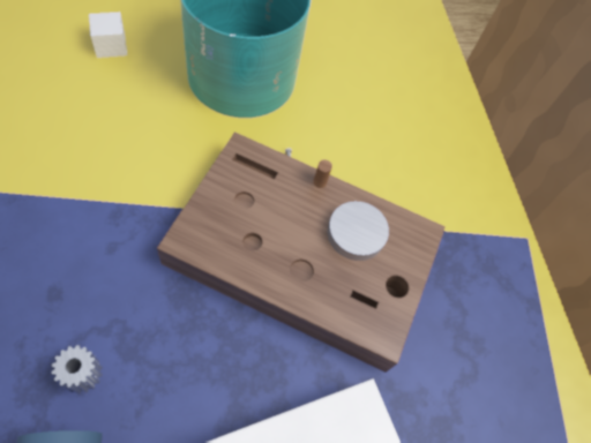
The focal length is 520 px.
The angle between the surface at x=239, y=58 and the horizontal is 90°.
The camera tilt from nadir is 29°.
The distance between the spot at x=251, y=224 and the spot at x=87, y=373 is 14cm.
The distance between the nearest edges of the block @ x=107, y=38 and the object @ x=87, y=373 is 25cm.
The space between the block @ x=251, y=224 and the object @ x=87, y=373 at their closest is 7cm.
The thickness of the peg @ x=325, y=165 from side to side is 1cm.
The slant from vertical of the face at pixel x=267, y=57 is 0°.
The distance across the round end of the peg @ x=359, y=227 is 4cm.
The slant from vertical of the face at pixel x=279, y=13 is 1°.
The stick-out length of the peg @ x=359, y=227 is 1cm.
